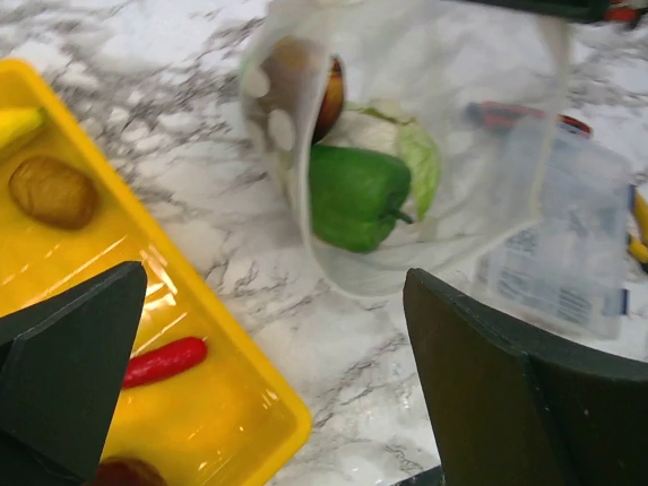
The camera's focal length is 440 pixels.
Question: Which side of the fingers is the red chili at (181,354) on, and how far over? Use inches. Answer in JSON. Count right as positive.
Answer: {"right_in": -3.0}

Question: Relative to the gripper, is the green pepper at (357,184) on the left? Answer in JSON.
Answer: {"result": false}

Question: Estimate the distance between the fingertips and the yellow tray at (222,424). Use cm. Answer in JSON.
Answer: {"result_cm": 26.0}

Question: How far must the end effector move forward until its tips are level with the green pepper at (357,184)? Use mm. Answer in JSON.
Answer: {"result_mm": 122}

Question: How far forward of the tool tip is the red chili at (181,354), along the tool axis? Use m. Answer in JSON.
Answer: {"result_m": 0.060}

